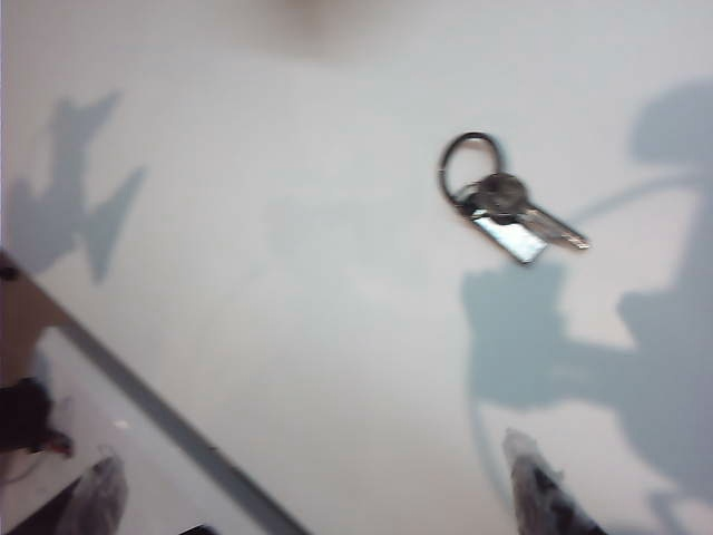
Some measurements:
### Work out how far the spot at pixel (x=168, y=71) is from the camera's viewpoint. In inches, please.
~15.8 in

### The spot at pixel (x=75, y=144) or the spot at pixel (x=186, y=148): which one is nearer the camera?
the spot at pixel (x=186, y=148)

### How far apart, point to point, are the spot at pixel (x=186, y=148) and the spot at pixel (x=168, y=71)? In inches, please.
~2.8 in

